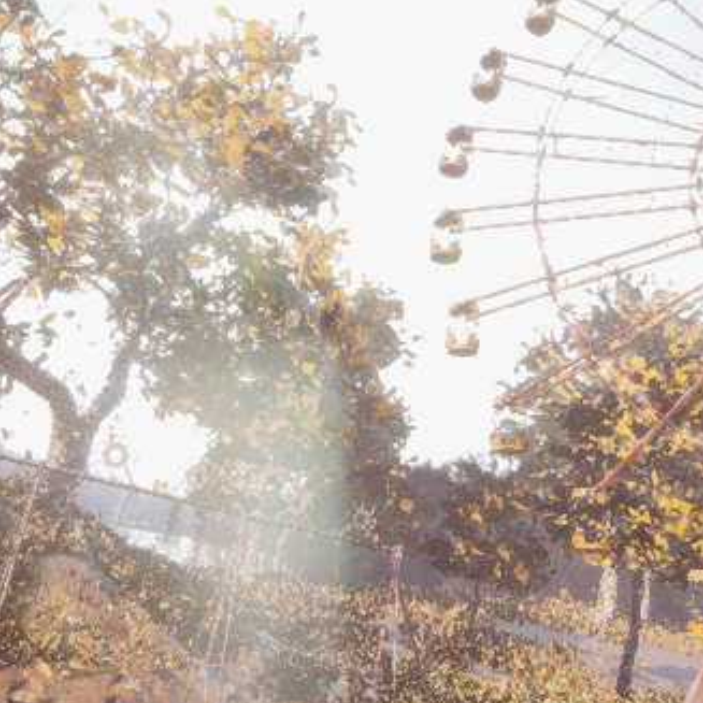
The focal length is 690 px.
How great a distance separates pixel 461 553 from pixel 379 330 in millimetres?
21754

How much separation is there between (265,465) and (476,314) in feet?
97.1

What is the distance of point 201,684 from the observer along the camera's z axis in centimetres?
2501

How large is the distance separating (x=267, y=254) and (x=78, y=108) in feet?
121

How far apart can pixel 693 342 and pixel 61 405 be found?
64851mm

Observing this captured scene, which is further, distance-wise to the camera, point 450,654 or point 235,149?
point 450,654

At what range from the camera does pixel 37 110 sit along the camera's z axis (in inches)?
1070

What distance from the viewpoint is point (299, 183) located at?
39.7 m

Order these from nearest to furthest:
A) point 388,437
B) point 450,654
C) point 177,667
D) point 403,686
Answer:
point 177,667 < point 403,686 < point 450,654 < point 388,437

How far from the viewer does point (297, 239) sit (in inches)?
2558

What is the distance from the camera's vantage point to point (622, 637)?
60.0 m

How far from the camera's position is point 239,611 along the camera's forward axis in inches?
1438

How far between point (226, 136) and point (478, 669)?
34272mm

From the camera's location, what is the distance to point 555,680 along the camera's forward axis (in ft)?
125

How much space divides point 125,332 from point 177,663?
18.0 metres

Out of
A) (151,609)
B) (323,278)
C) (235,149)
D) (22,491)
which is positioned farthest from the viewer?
(323,278)

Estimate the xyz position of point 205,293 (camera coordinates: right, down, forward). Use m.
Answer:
(-6.97, -2.82, 32.43)

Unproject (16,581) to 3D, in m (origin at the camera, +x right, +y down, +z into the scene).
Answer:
(-11.65, 7.92, 24.00)

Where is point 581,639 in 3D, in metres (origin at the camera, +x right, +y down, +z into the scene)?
(18.94, 23.67, 58.19)

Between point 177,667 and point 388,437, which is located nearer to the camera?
point 177,667

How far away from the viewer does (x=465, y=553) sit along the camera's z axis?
47.4 metres

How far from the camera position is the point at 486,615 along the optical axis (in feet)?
195

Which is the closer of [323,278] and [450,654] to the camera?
[450,654]
